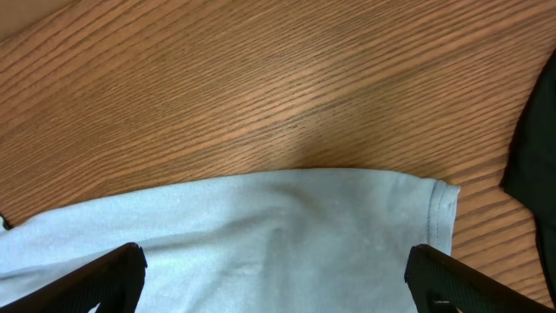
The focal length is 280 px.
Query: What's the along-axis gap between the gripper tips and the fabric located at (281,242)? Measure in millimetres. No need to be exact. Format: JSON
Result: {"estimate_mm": 105}
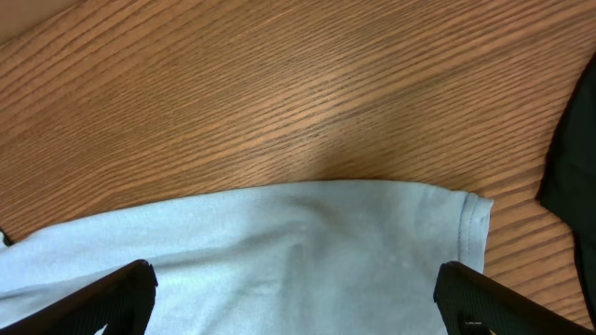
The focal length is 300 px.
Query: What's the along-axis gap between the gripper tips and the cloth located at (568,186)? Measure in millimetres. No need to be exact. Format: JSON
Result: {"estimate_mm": 99}
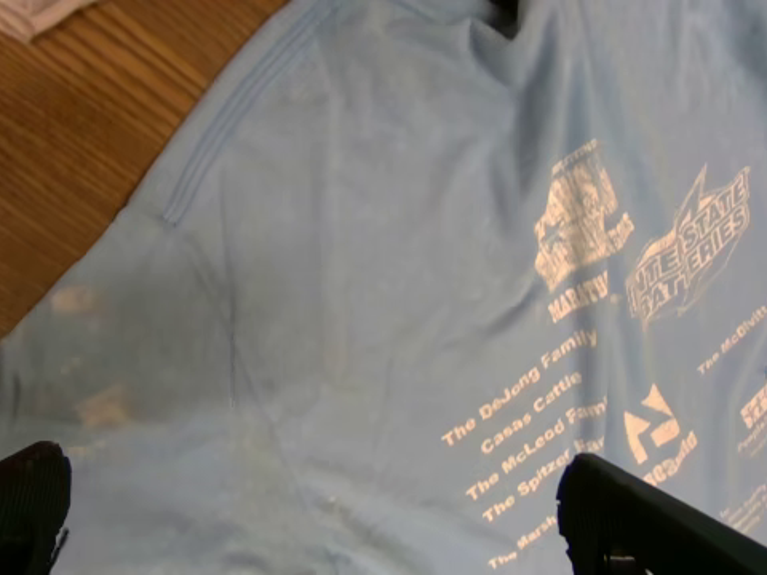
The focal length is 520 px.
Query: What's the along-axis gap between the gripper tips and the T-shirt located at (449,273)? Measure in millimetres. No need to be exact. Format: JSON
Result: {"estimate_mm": 177}
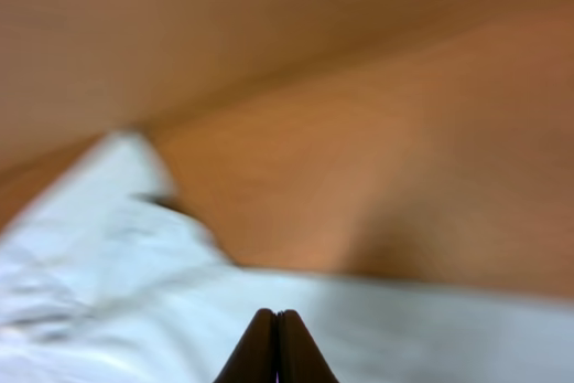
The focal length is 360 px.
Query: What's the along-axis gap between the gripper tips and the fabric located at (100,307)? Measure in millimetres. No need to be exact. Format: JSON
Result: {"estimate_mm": 164}
